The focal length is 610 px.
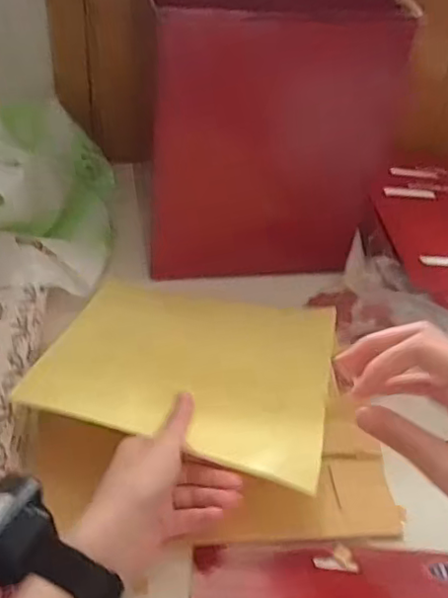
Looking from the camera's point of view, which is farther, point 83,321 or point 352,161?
point 352,161

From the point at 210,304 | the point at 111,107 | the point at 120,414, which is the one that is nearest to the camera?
the point at 120,414

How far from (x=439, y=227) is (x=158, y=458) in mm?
437

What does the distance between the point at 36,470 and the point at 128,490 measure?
120mm

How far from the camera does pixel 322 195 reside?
0.593 meters

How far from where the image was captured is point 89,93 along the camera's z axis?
28.57 inches

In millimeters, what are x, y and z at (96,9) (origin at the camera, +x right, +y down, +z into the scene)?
(-136, -298, 683)

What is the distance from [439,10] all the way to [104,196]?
530 millimetres

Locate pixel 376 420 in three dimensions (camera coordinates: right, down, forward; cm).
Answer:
(7.7, 6.2, 31.0)

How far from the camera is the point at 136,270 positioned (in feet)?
2.020

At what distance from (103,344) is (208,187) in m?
0.189

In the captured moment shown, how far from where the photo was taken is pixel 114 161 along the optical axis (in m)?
0.761

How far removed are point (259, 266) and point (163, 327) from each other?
0.129 meters

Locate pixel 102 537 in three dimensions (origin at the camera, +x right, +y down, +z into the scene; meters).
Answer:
(-0.068, 0.132, 0.323)

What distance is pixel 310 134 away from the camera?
22.82 inches

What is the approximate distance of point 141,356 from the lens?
500 mm

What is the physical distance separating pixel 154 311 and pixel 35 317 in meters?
0.103

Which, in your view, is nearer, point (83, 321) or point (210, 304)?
point (83, 321)

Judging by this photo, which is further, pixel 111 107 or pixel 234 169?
pixel 111 107

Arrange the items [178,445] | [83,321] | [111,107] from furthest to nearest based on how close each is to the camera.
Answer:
[111,107] > [83,321] > [178,445]

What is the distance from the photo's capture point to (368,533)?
422 millimetres

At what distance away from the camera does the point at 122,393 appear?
463 mm

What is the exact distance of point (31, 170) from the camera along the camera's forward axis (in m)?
0.571
